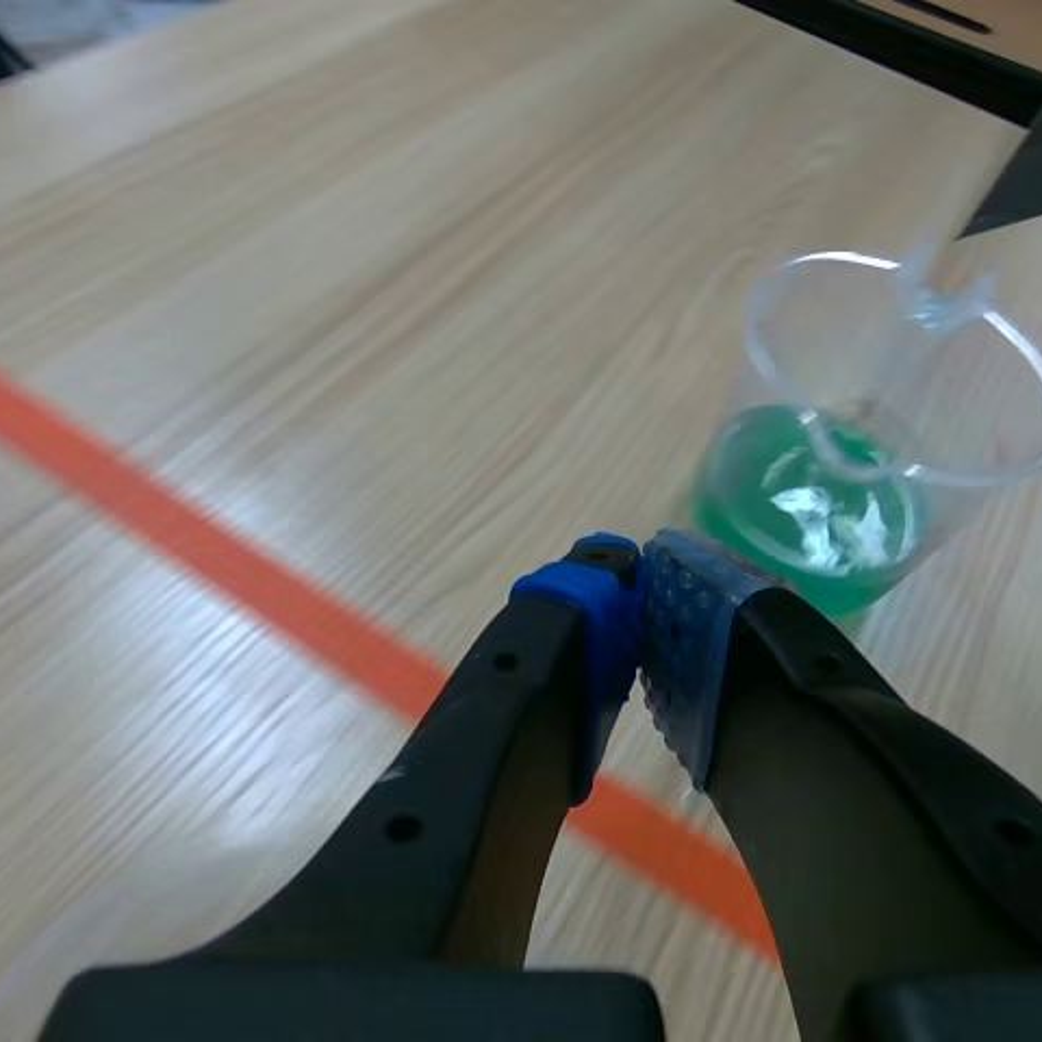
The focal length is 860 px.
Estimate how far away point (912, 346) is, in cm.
27.8
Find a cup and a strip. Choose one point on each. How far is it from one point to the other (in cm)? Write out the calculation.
Cup: pixel (873, 478), depth ≈ 22.9 cm
Strip: pixel (621, 823), depth ≈ 23.4 cm
Difference in the image plane ≈ 11.6 cm
Depth difference = 23.4 − 22.9 = 0.5 cm
Total distance = √(difference in the image plane² + depth difference²) = √(11.6² + 0.5²) = 11.6 cm
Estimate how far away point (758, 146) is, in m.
0.467
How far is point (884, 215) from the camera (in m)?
0.446
